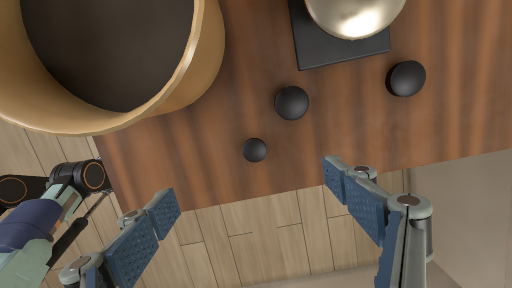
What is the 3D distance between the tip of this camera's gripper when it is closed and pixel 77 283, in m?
0.10

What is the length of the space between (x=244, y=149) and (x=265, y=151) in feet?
0.09

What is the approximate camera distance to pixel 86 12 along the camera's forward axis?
0.632 ft

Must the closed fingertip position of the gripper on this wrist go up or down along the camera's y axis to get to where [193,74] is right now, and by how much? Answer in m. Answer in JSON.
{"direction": "up", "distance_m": 0.092}

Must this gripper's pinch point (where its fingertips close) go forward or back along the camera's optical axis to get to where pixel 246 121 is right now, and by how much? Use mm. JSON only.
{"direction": "forward", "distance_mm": 111}

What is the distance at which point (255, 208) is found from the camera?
1170 mm

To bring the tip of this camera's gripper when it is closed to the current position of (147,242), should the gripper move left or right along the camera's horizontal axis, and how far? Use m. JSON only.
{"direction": "left", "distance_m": 0.059}

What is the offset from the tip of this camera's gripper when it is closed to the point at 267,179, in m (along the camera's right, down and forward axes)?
(0.021, 0.013, 0.130)

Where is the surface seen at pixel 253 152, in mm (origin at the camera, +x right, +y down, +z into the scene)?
(-3, 11, 278)

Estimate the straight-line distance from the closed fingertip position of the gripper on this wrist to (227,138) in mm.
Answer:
128

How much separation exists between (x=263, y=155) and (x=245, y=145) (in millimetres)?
27

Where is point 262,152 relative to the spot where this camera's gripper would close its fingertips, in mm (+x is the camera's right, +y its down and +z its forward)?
(14, -25, 112)

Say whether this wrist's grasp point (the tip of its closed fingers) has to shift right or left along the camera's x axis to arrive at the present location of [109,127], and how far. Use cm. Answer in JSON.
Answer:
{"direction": "left", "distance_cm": 9.4}

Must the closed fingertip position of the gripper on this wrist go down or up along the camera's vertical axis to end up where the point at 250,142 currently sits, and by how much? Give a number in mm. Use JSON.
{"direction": "up", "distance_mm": 38}

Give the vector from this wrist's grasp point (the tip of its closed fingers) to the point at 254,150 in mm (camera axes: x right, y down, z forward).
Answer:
(3, -28, 111)

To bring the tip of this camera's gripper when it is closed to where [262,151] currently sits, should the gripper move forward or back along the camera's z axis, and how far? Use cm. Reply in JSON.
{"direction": "forward", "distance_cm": 11.1}

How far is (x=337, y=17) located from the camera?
0.651 feet

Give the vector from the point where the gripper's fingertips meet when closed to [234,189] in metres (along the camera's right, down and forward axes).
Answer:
(-0.025, 0.027, 0.133)

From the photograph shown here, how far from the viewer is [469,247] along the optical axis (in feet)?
2.81

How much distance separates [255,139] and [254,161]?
29mm
